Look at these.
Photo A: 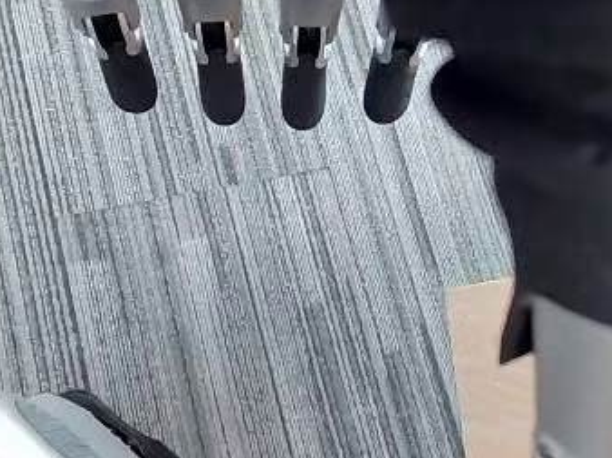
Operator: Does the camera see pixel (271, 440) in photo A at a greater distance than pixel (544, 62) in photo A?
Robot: yes
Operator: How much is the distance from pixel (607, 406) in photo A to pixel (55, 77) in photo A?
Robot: The actual distance between pixel (607, 406) in photo A and pixel (55, 77) in photo A is close to 62.9 centimetres.
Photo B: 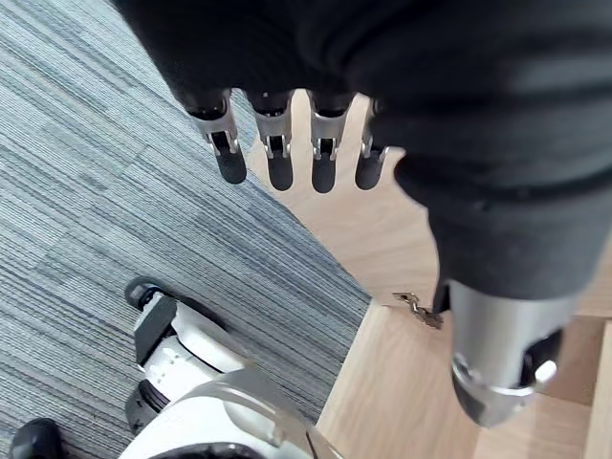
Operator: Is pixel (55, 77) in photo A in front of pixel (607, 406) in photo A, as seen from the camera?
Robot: no
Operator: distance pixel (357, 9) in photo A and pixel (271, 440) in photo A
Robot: Straight-line distance, pixel (357, 9) in photo A to pixel (271, 440) in photo A: 53.2 centimetres.
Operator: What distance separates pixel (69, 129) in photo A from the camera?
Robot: Seen from the camera, pixel (69, 129) in photo A lies at a depth of 57.3 centimetres.
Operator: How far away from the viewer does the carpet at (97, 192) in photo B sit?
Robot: The camera is separated from the carpet at (97, 192) in photo B by 52.8 centimetres.
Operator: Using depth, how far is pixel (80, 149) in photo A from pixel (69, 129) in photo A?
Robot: Going straight from pixel (80, 149) in photo A to pixel (69, 129) in photo A covers 2.5 centimetres.
